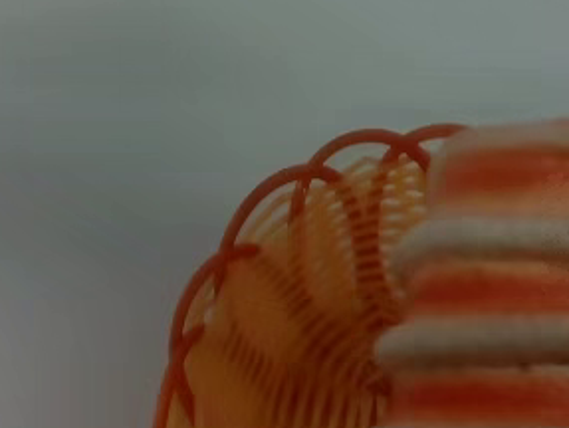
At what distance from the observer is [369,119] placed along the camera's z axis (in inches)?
13.77

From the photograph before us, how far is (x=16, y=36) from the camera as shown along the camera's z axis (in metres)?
0.34

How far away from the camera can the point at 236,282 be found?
283 mm

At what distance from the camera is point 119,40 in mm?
344

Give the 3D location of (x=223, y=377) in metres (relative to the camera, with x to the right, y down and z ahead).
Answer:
(-0.014, 0.037, 0.275)

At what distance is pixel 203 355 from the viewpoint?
0.873ft

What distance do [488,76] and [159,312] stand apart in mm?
130

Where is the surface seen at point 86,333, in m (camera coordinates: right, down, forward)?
(-0.049, 0.030, 0.301)

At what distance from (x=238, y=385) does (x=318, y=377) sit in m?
0.03

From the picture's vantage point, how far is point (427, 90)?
14.11 inches

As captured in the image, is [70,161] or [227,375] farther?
[70,161]

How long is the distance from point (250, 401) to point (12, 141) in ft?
0.32

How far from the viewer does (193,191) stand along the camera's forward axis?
0.33m

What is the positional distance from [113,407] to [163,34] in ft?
0.37

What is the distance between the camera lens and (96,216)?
31.6cm

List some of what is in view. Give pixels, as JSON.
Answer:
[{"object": "bread", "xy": [564, 401]}]
